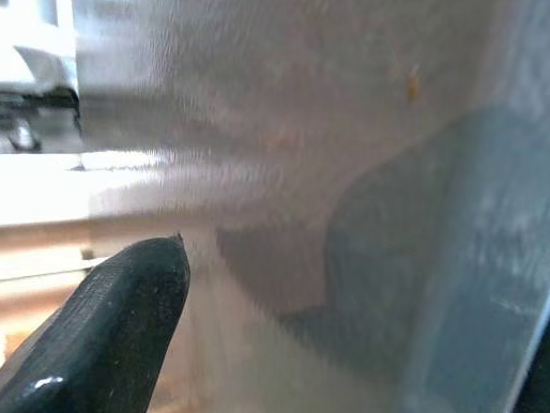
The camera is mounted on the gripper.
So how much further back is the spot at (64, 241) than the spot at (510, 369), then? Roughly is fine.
Approximately 0.41 meters.

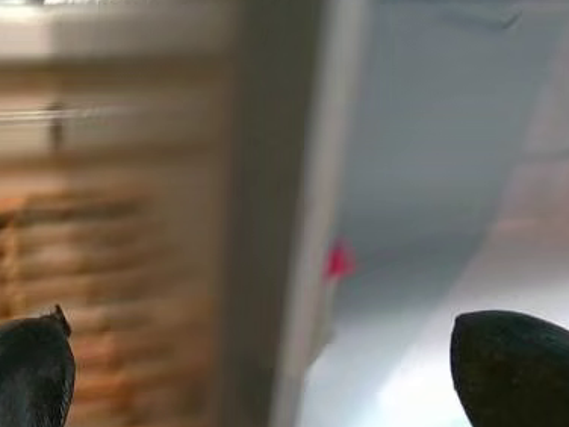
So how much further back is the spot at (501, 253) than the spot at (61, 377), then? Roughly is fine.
Approximately 0.40 meters.

